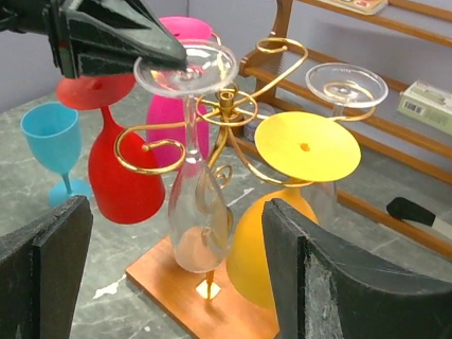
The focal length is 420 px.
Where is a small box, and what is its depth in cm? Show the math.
Position in the image: (426, 103)
Edge pixels: (434, 127), (449, 92)
Apparent span = √((449 - 434)² + (127 - 92)²) = 38 px
True span ≈ 5.9 cm
Depth = focal length × true span / apparent span = 420 × 5.9 / 38 = 65.2 cm
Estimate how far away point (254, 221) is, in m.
0.352
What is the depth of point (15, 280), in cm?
8.5
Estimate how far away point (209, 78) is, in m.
0.271
